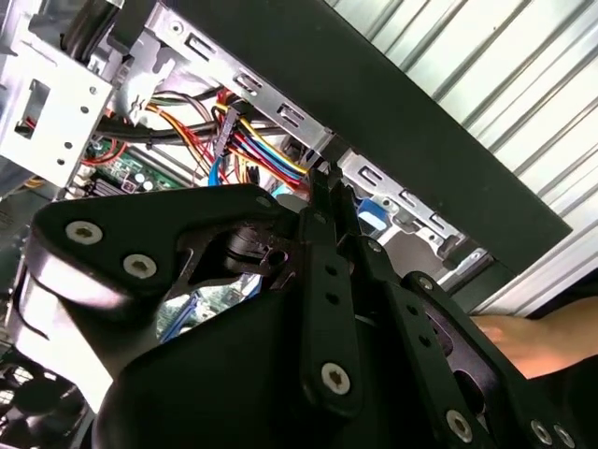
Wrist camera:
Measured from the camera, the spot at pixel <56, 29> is 0.16 metres away.
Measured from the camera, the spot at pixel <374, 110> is 0.15 metres away.
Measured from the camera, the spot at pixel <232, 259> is 0.11 metres away.
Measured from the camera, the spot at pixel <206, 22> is 0.14 metres away.
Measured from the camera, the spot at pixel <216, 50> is 0.14 metres away.
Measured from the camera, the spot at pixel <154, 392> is 0.06 metres away.
